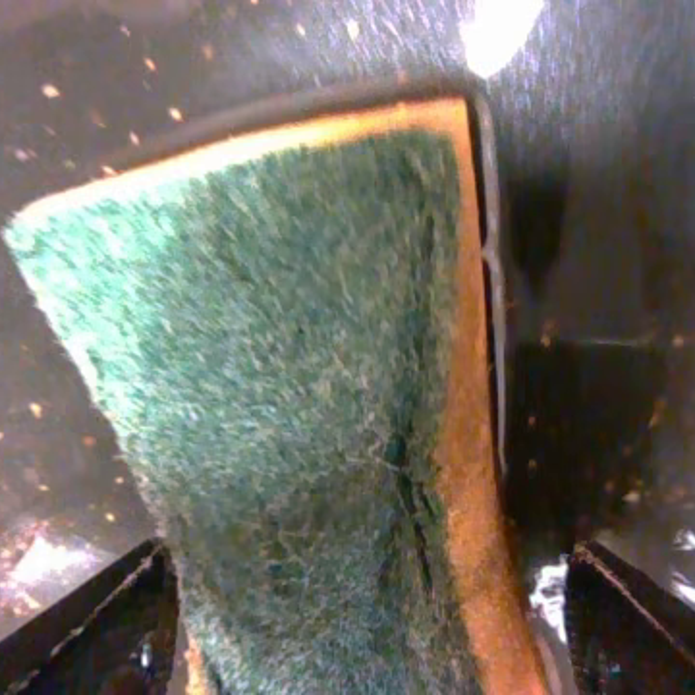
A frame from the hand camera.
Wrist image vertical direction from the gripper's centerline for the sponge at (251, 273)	Up
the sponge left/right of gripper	Left
